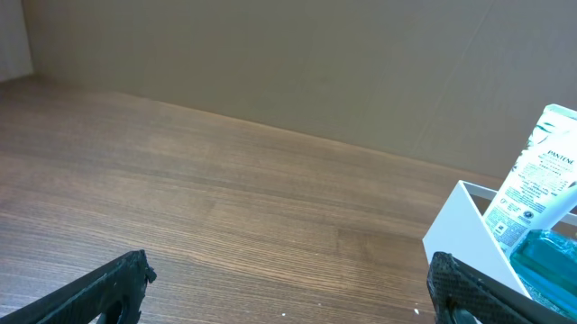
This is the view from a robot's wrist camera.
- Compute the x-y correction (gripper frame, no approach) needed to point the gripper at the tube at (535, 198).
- right by 25.2cm, then down by 9.0cm
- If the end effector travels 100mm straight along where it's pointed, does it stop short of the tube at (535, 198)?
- yep
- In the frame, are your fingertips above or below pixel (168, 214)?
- below
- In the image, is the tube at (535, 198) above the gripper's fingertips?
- yep
